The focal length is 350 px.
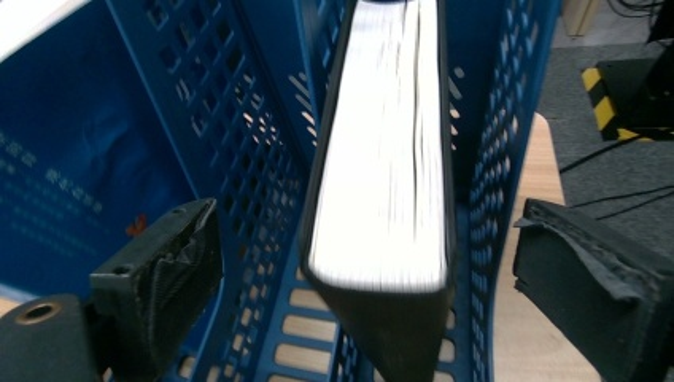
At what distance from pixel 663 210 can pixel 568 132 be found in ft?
1.059

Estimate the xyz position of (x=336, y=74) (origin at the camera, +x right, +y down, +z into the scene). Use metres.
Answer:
(0.000, -0.046, 0.137)

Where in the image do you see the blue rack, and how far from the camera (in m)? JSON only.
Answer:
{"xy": [261, 182], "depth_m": 0.274}

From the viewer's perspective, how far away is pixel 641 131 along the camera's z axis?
1.009m

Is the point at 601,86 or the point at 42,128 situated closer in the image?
the point at 42,128

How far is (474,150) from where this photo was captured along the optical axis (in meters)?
0.275

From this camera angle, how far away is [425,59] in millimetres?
131

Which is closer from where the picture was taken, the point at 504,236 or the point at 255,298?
the point at 504,236

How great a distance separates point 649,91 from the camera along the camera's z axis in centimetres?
106.1

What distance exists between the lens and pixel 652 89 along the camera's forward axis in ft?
3.476

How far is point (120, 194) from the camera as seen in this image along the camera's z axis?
7.29 inches

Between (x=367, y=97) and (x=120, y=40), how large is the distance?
12.8 centimetres

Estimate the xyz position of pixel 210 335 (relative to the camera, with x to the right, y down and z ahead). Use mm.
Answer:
(-80, 92, 218)

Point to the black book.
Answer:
(382,159)

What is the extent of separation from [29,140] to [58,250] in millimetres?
51

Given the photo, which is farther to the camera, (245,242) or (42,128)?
(245,242)

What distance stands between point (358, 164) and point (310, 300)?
0.224 meters

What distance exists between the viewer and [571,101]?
1.142 meters

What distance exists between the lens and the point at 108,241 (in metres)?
0.181
